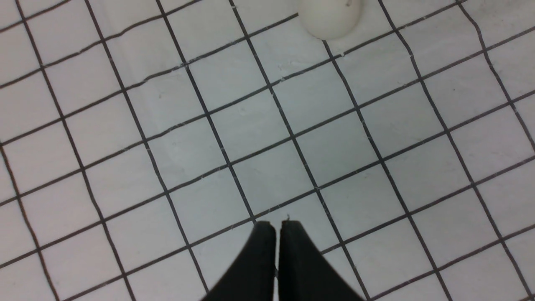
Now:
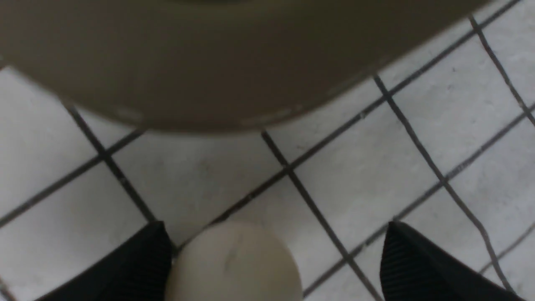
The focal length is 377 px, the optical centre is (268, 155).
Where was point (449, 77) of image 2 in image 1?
out of view
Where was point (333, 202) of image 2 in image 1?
[382, 17]
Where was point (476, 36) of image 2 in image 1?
out of view
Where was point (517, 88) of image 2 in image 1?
out of view
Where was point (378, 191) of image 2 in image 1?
[409, 15]
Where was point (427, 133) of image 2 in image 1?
out of view
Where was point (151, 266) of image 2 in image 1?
on the gripper
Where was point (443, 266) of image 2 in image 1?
on the gripper
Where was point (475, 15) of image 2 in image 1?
out of view
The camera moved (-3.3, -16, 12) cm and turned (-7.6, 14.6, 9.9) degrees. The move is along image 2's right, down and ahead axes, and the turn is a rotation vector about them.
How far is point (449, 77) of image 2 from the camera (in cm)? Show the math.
In image 1: out of view, so can't triangulate
Depth by eye: about 15.6 cm
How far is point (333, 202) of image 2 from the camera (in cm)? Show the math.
In image 1: (382, 17)
Lens distortion: small
With the camera's turn undone = (382, 17) rotated by (7.6, -14.6, -9.9) degrees = (257, -47)
Disparity in y = -47 - 202 = -249 px
Pixels from centre = -47 - 155 = -202 px
Depth = (focal length * move down - pixels from centre * move ahead) / disparity = (377 * (-16) - (-202) * 12) / (-249) = (-6032 - (-2424)) / (-249) = -3608 / (-249) = 14.5 cm
